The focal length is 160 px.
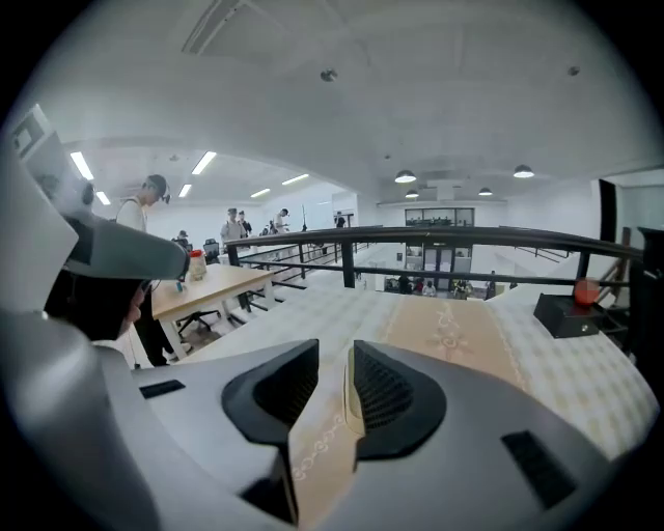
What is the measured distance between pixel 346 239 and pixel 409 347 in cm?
66.9

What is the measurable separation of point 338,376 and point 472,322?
416mm

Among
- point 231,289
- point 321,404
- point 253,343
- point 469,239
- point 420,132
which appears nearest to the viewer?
point 321,404

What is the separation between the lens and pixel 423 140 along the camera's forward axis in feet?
10.69

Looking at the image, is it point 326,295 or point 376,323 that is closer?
point 376,323

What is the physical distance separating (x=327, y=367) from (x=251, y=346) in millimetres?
210

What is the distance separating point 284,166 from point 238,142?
0.92m

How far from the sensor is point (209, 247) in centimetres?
442.8

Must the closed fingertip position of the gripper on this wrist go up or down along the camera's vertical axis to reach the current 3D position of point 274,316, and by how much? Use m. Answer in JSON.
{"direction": "down", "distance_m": 0.127}

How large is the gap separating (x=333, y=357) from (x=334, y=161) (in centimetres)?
402.0

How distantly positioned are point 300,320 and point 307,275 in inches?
111.01

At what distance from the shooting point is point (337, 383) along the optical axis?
25.4 centimetres

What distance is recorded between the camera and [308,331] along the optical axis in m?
0.42

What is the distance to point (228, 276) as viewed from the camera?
1110 mm

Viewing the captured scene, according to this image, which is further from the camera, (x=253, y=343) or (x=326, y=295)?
(x=326, y=295)

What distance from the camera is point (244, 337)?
1.275 ft

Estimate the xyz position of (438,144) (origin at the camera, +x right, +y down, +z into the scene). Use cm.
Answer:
(293.3, -338.2, 330.5)

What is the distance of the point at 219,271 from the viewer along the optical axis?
1.31m

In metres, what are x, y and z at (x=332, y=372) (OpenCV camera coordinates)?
(-0.004, 0.219, 0.279)

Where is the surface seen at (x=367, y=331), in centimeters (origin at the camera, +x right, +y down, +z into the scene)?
(9.1, 18.4, 40.5)

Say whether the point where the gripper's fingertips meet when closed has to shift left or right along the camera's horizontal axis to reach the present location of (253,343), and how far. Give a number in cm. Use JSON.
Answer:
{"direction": "left", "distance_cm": 20.9}

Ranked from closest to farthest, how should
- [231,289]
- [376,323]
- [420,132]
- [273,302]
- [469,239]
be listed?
[376,323] → [469,239] → [231,289] → [273,302] → [420,132]

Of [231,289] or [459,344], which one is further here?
[231,289]

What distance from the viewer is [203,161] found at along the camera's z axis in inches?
96.31

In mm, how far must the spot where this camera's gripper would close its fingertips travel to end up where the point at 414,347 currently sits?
324

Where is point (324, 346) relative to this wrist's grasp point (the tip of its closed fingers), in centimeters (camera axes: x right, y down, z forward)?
(-1.8, 14.9, 24.9)

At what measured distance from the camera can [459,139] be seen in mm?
2857
